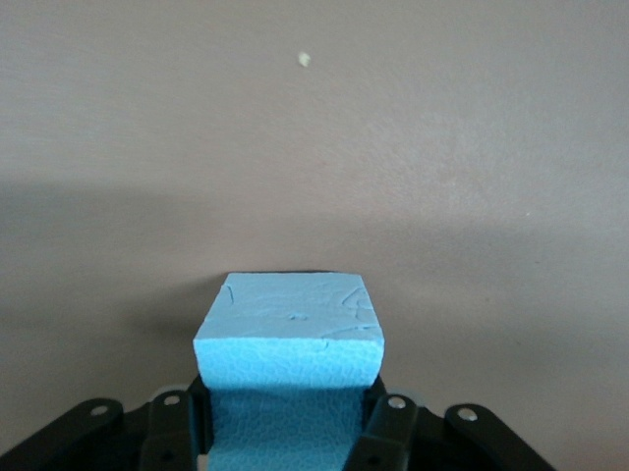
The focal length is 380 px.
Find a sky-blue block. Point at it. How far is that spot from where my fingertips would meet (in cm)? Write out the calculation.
Where the fingertips would meet: pixel (293, 383), depth ≈ 16.4 cm
Sky-blue block: pixel (289, 343), depth ≈ 12.1 cm
Forward = object depth - fingertip depth = 12.1 - 16.4 = -4.3 cm
Right of the fingertips ≈ 0.1 cm
Down from the fingertips ≈ -2.9 cm
Total distance = √(forward² + right² + down²) = √((-4.3)² + 0.1² + (-2.9)²) = 5.2 cm
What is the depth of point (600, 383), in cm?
22.1
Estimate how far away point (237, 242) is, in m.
0.17
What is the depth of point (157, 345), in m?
0.17
